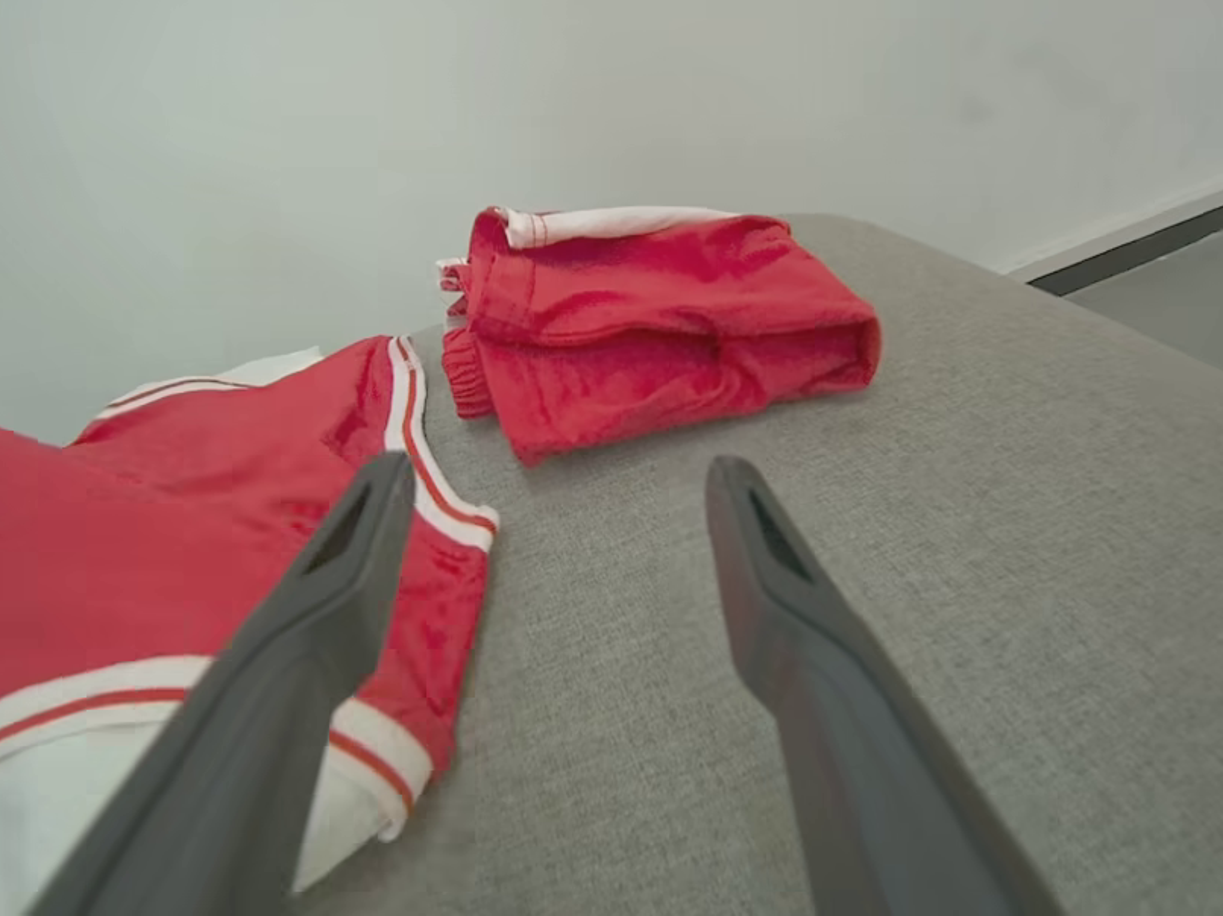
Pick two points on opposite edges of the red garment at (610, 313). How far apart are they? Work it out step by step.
Physical size ≈ 14.8 cm
Endpoints: (445, 351), (822, 265)
Size in the image = √((822 - 445)² + (351 - 265)²) = 387 px
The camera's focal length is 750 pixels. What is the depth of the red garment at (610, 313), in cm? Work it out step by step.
Distance = focal length × physical size / size in the image = 750 × 14.8 / 387 = 28.7 cm
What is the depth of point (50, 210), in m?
0.56
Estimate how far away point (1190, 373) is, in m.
0.23
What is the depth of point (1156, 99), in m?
0.77
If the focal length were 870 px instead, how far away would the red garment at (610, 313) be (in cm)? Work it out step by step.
Distance = focal length × physical size / size in the image = 870 × 14.8 / 387 = 33.3 cm
